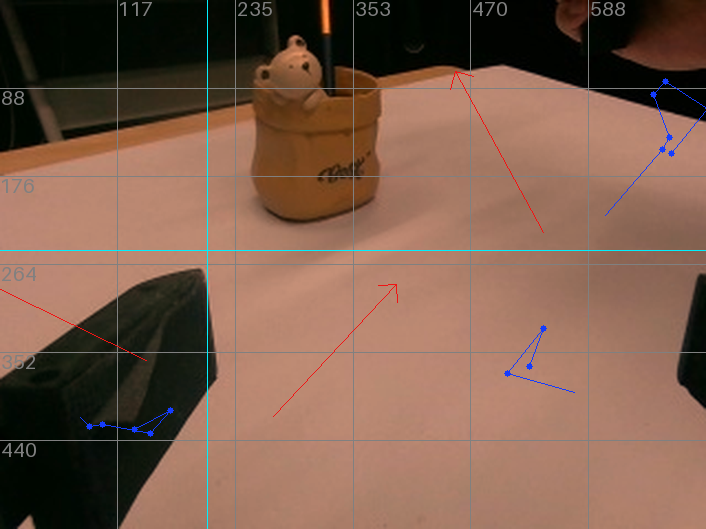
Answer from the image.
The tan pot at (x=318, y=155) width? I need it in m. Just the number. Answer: 0.073
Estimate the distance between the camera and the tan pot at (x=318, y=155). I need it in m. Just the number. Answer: 0.282
